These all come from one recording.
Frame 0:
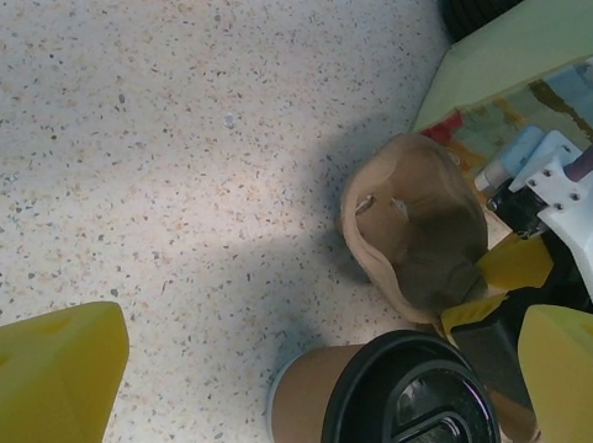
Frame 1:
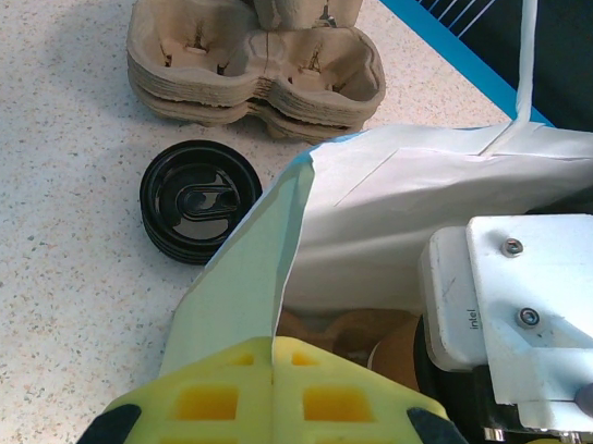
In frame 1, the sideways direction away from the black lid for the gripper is right.
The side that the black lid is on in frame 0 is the right.
